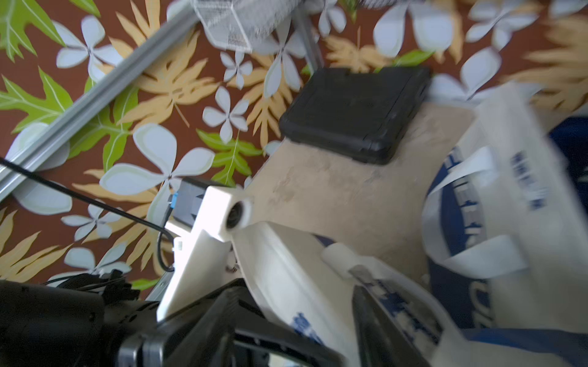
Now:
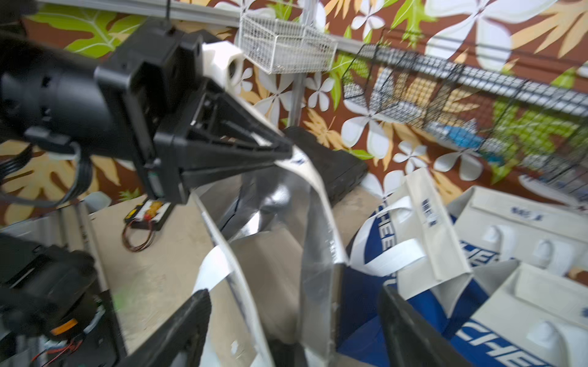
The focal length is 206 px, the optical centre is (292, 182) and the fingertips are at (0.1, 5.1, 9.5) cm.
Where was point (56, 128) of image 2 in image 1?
out of view
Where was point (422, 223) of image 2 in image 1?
[516, 199]
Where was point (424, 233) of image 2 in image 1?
[521, 220]
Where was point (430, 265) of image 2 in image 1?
[536, 283]
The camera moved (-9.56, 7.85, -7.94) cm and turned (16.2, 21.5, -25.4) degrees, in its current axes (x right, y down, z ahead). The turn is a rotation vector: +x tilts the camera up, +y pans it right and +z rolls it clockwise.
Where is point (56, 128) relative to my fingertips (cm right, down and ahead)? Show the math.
In image 1: out of view, so can't triangulate
Estimated depth ≈ 11.1 cm
Right of the camera = (x - centre x) * depth / focal length = (56 - 292) * 11.1 / 206 = -12.7 cm
Down from the camera = (y - centre y) * depth / focal length = (128 - 182) * 11.1 / 206 = -2.9 cm
From the fingertips = (right, down, depth) - fingertips = (-12.7, -2.9, 11.1) - (0.1, 5.1, 9.5) = (-12.8, -8.0, 1.6) cm
If I closed now, would that point be between the fingertips? no
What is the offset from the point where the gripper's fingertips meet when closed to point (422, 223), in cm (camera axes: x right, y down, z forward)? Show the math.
In image 1: (516, 199)
Lens distortion: small
Without the rotation = (516, 199) rotated by (-16.2, -21.5, 25.4) degrees = (374, 315)
Disparity in y = 315 - 223 = 92 px
Pixels from centre = 315 - 182 = 133 px
Depth = (focal length * move down - pixels from centre * move ahead) / disparity = (206 * 7.85 - 133 * (-7.94)) / 92 = (1617.1 - (-1056.02)) / 92 = 2673.12 / 92 = 29.1 cm
Right of the camera ≈ 18.3 cm
Down from the camera ≈ 5.3 cm
From the fingertips = (right, down, depth) - fingertips = (18.3, 5.3, 29.1) - (0.1, 5.1, 9.5) = (18.2, 0.2, 19.6) cm
If I closed now, would that point be between the fingertips? no
